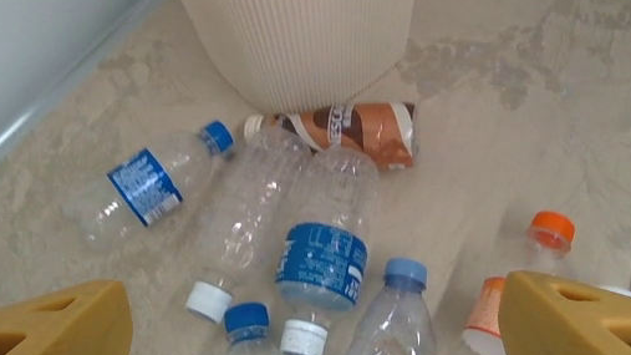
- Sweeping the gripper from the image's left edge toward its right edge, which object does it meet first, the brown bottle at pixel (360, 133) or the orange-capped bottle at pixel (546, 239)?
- The brown bottle
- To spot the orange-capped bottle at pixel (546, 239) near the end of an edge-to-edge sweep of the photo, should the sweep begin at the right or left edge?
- Left
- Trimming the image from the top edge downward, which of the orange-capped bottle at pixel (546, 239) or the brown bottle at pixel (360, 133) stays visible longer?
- The orange-capped bottle
